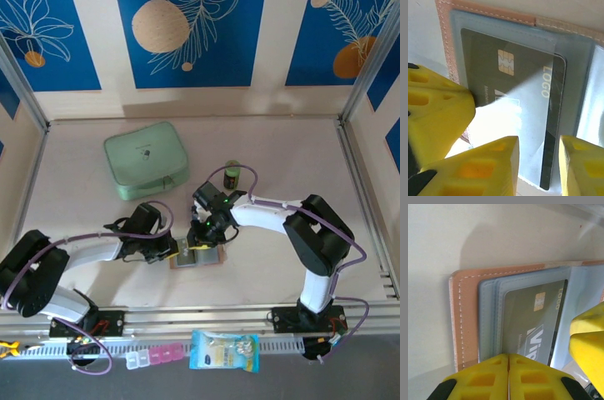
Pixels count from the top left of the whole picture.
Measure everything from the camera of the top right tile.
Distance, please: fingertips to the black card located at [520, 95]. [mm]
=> Roughly 25 mm.
